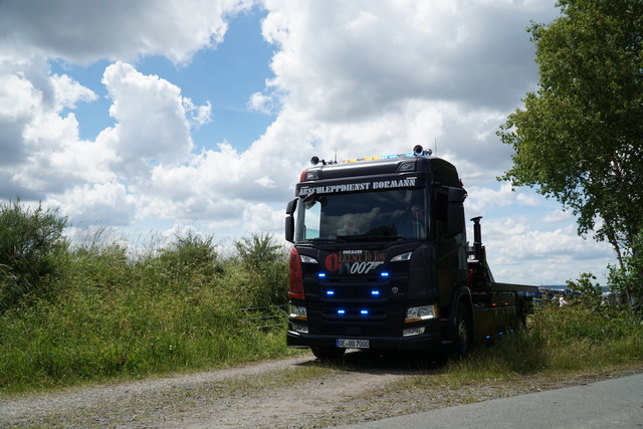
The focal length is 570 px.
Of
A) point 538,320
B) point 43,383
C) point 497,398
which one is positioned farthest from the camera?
point 538,320

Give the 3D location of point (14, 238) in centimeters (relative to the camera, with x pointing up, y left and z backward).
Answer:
(-60, 764, -1414)

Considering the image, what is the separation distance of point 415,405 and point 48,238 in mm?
12005

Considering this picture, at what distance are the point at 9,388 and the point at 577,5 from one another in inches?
944

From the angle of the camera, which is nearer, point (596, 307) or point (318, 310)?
point (318, 310)

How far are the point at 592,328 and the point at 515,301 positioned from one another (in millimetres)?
1891

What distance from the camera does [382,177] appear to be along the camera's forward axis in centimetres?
991

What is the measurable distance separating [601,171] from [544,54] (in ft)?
17.1

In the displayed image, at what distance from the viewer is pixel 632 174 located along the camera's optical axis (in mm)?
22500

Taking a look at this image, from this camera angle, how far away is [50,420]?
20.3 feet

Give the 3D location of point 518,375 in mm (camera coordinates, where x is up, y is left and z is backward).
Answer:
(-2558, -3142, -9039)

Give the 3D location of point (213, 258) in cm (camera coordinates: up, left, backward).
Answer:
(-160, 392, -2059)

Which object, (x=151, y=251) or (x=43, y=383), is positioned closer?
(x=43, y=383)

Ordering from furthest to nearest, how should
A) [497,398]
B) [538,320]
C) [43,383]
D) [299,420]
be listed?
[538,320] > [43,383] > [497,398] > [299,420]

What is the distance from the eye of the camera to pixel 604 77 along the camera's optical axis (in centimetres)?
2091

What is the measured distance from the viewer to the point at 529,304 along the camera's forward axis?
1563 cm

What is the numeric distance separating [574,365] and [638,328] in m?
5.01

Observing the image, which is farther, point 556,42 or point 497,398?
point 556,42

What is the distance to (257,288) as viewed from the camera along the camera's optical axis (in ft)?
59.3

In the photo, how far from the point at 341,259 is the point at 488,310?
404cm

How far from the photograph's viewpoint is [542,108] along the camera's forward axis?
22.4 meters

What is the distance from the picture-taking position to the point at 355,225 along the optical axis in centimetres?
989

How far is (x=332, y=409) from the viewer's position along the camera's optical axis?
6598 millimetres
